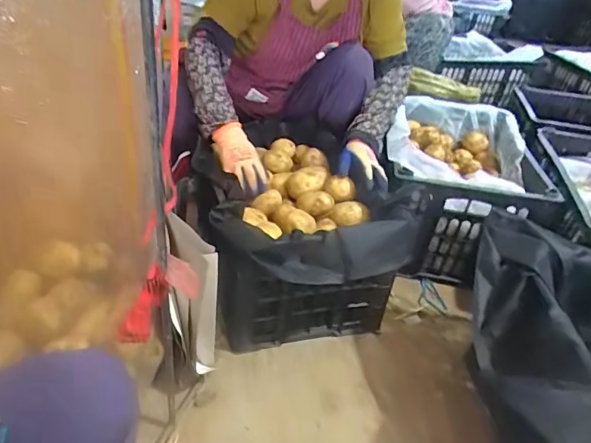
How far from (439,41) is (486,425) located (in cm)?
125.1

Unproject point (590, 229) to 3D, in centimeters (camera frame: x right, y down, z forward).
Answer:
(55.1, 1.5, 90.8)

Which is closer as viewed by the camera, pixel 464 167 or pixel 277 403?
pixel 277 403

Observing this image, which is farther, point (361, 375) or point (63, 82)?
point (361, 375)

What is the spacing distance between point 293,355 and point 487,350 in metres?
0.348

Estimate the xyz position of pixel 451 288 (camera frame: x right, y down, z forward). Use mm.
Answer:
(361, 157, 1085)

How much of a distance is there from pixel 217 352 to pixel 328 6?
0.753 meters

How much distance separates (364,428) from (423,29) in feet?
4.205

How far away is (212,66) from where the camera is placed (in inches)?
37.54

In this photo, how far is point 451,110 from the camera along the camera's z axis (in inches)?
50.61

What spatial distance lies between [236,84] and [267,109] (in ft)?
0.351

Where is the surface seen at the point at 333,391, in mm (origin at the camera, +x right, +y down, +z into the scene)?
(69, 318, 833)

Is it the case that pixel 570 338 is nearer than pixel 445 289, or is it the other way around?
pixel 570 338

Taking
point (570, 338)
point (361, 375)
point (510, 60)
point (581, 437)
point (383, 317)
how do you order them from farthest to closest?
point (510, 60)
point (383, 317)
point (361, 375)
point (570, 338)
point (581, 437)

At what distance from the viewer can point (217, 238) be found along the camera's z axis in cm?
73.8

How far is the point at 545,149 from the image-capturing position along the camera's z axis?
1188 millimetres

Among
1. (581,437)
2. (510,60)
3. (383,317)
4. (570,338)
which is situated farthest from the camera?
(510,60)

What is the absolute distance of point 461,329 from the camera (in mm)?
994

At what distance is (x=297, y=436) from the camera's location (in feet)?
2.455

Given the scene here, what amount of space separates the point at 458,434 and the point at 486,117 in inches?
33.53

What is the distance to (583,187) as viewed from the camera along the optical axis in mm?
1016

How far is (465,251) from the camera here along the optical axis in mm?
1055

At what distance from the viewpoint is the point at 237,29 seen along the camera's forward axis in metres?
0.993
